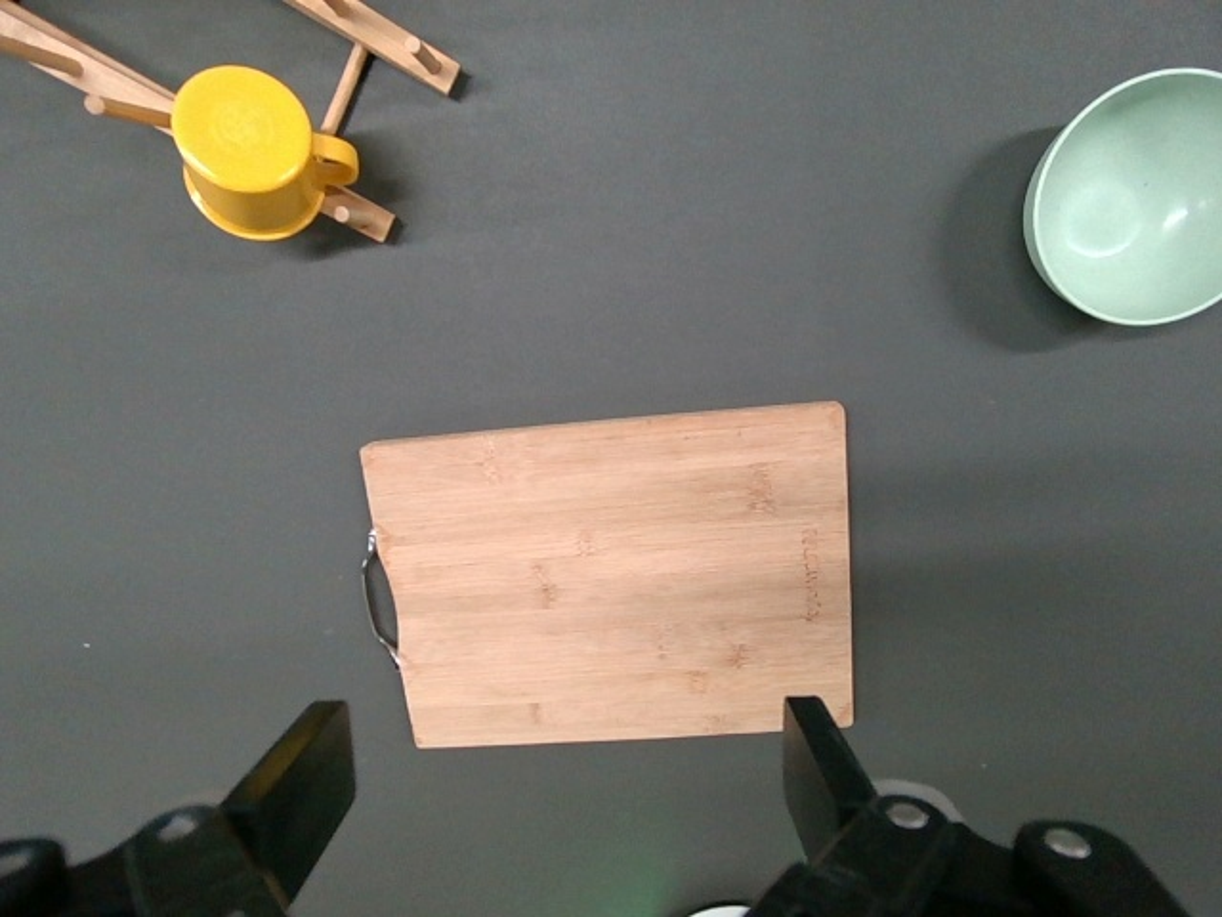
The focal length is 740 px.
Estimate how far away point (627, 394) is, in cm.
50.4
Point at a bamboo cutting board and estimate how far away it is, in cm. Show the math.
Position in the image: (611, 572)
Opposite edges: (394, 598), (847, 563)
Span in the image = sqrt((847 - 394)^2 + (598 - 563)^2) = 454 px
Physical span: about 32.5 cm
Depth = focal length * physical span / span in the image = 740 * 32.5 / 454 = 53.0 cm
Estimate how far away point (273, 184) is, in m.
0.389
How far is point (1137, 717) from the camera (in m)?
0.534
